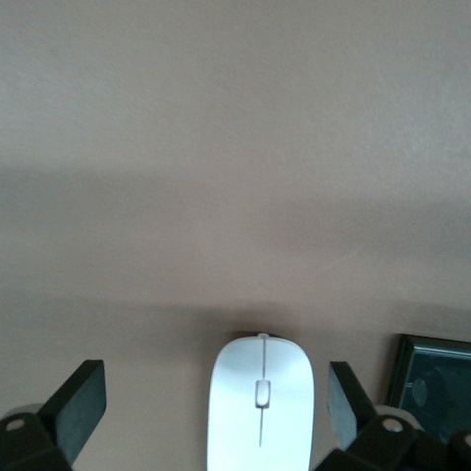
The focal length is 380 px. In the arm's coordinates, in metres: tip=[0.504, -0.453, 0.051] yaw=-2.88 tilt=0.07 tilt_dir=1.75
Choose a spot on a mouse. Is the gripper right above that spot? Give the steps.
Mouse: at (260, 424)
Where the gripper would land: (221, 345)
Offset right in the image ≈ 0.020 m
Offset up in the image ≈ -0.041 m
Image right, in the arm's axes = (cos(yaw), sin(yaw)) = (cos(-2.88), sin(-2.88)) = (-0.966, -0.259)
Image up, in the arm's axes = (-sin(yaw), cos(yaw)) = (0.259, -0.966)
Move = offset right × image right + offset up × image up = 0.020 × (-0.966, -0.259) + (-0.041) × (0.259, -0.966) = (-0.030, 0.034) m
Goal = tip + move = (0.504, -0.453) + (-0.030, 0.034) = (0.474, -0.419) m
Length of the move = √((-0.030)² + 0.034²) = 0.045 m
Lined up (within 0.02 m)? 0.045 ≥ 0.02, so no
